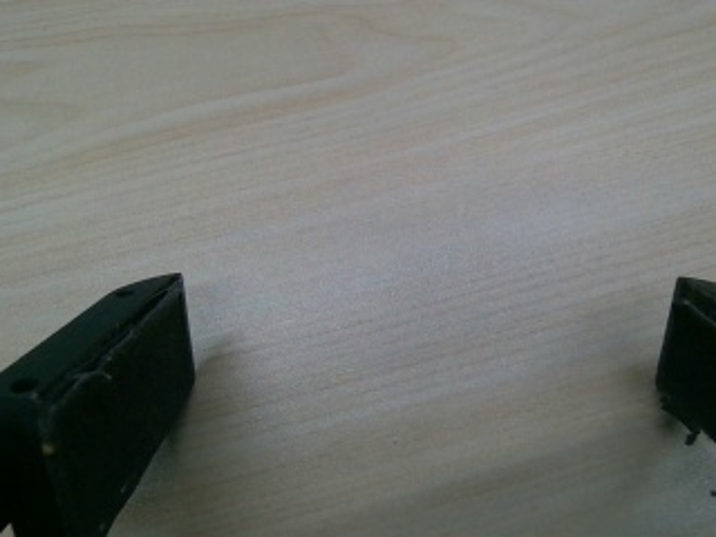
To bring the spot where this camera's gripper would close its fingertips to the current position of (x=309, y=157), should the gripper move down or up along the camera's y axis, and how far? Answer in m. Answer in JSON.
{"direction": "up", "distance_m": 0.034}

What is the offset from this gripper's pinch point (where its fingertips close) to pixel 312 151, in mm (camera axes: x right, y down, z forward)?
(-27, -36, 12)

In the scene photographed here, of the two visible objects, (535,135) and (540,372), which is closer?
(540,372)

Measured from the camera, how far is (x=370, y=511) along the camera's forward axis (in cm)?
8.8

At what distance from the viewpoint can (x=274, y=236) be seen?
114mm

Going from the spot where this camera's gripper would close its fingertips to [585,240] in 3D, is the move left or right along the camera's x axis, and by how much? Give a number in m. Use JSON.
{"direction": "right", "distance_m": 0.037}

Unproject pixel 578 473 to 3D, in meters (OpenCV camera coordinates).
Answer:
(0.041, 0.038, 0.088)

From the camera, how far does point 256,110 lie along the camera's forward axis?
131 mm

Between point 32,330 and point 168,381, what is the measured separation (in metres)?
0.047

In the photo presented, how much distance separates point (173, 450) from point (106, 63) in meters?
0.112

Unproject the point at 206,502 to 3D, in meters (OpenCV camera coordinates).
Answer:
(-0.028, 0.043, 0.090)

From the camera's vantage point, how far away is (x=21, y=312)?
0.109 metres

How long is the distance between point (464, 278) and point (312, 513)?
0.183 feet

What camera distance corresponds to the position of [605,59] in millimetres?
133

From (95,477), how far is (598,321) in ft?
0.308

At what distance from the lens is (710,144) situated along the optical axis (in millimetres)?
118

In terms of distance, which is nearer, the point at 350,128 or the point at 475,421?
the point at 475,421

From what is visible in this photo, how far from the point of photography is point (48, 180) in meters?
0.124

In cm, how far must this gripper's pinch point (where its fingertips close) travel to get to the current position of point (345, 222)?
2.5

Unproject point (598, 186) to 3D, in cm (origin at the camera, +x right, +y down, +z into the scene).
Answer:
(5.8, -2.0, 11.5)

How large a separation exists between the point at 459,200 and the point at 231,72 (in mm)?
75

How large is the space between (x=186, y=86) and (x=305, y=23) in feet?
0.131

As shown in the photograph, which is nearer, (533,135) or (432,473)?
(432,473)

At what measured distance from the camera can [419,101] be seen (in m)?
0.129

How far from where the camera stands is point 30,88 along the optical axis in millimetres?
139
